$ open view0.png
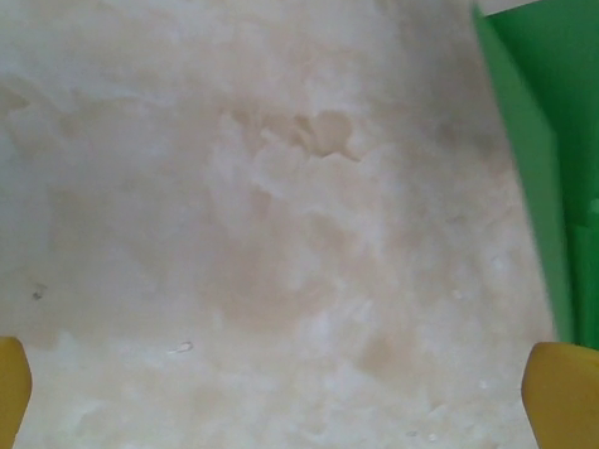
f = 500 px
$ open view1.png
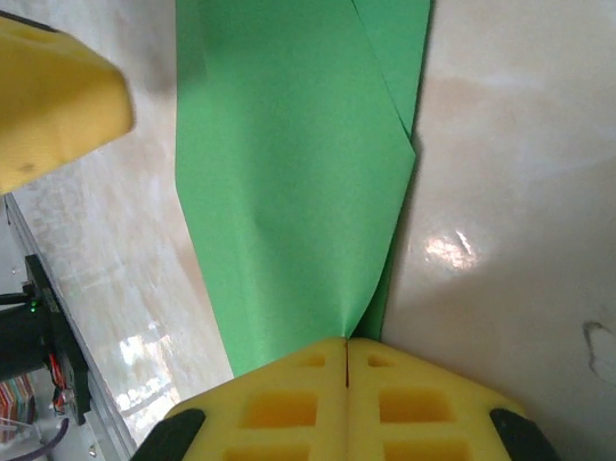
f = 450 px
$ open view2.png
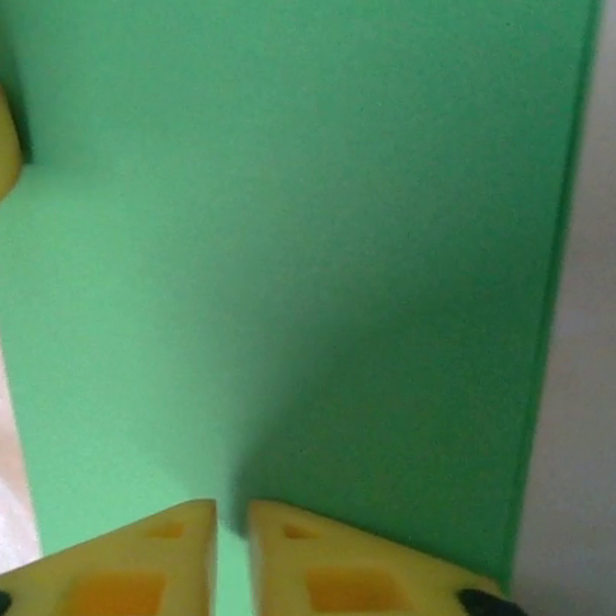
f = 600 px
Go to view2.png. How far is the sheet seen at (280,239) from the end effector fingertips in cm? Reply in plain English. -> About 4.8 centimeters from the sheet seen at (280,239).
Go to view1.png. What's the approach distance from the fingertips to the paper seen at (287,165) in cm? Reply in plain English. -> The paper seen at (287,165) is 2.0 centimeters ahead.
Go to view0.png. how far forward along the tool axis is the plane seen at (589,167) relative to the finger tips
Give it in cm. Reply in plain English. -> About 12.5 centimeters.
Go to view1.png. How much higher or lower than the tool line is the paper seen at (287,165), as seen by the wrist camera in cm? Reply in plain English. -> Go 3.6 centimeters up.
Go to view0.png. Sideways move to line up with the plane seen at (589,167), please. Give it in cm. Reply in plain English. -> My estimate is 13.5 centimeters to the right.
